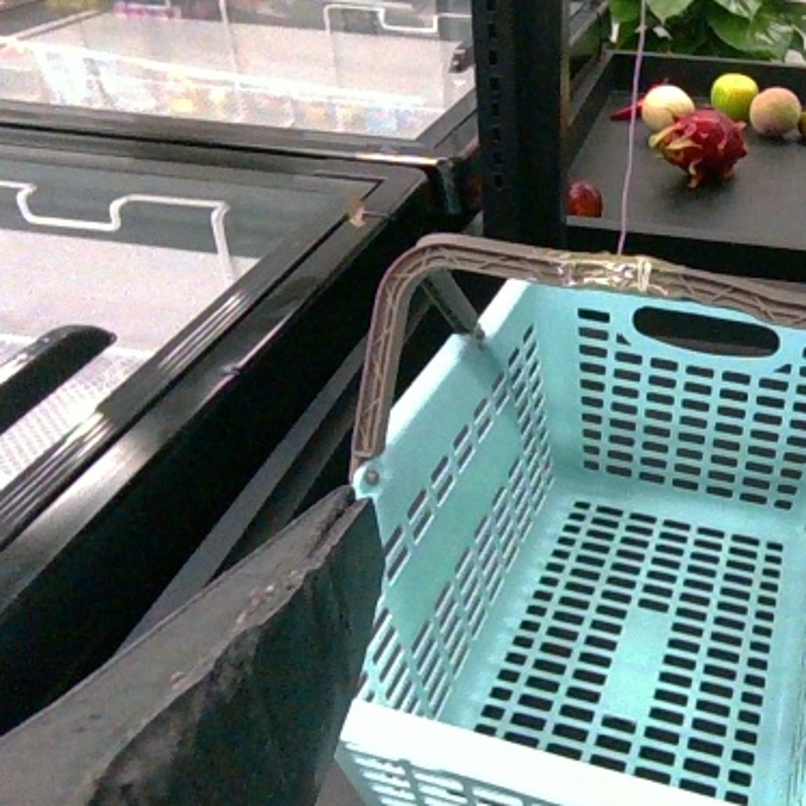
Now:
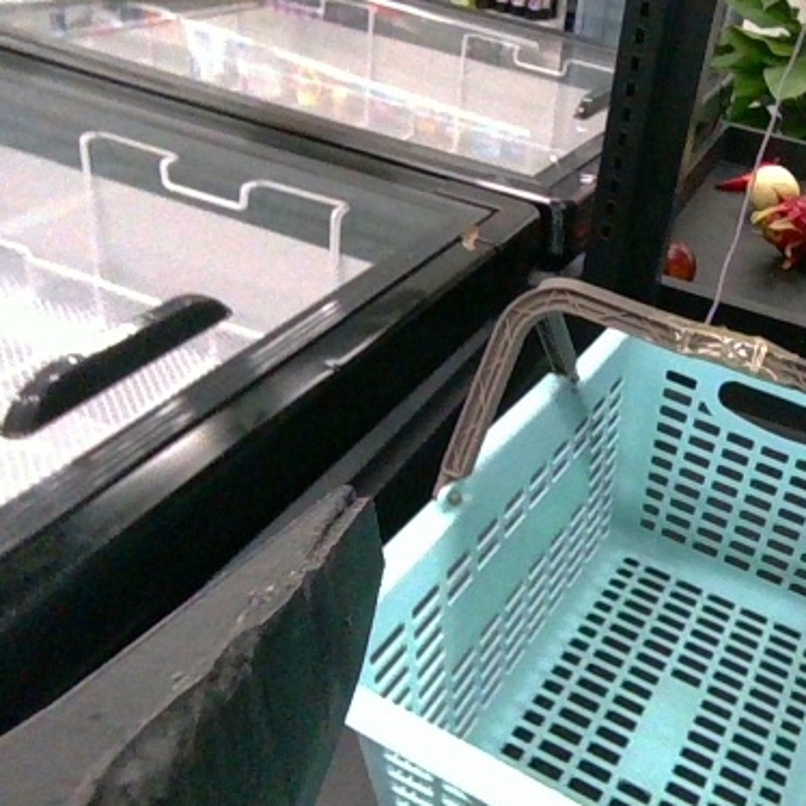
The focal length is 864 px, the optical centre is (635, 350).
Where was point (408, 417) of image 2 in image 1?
[328, 406]
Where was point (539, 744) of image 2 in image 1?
[518, 699]
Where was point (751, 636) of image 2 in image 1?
[710, 553]
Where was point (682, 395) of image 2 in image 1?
[597, 331]
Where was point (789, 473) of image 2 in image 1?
[718, 386]
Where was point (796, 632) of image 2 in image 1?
[754, 539]
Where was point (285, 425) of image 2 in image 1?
[192, 440]
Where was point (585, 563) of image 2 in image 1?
[534, 516]
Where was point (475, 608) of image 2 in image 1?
[421, 583]
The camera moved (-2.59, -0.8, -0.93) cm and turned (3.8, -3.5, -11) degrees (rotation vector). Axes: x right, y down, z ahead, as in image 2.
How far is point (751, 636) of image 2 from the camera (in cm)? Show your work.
Same point in image 1: (710, 553)
Lens distortion: small
Corrected for the turn = (710, 553) rotated by (-3.8, 3.5, 11) degrees = (718, 632)
Shift in x = 718 − 751 = -33 px
Pixels from centre = 718 − 635 = 83 px
Depth = (focal length × move right − pixels from centre × move ahead) ÷ shift = (864 × (-2.59) − 83 × (-0.93)) ÷ (-33) = (-2237.76 − (-77.19)) ÷ (-33) = -2160.57 ÷ (-33) = 65.5 cm
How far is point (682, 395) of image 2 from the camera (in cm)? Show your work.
Same point in image 1: (597, 331)
Lens distortion: small
Corrected for the turn = (597, 331) rotated by (-3.8, 3.5, 11) degrees = (648, 386)
Shift in x = 648 − 682 = -34 px
Pixels from centre = 648 − 635 = 13 px
Depth = (focal length × move right − pixels from centre × move ahead) ÷ shift = (864 × (-2.59) − 13 × (-0.93)) ÷ (-34) = (-2237.76 − (-12.09)) ÷ (-34) = -2225.67 ÷ (-34) = 65.5 cm
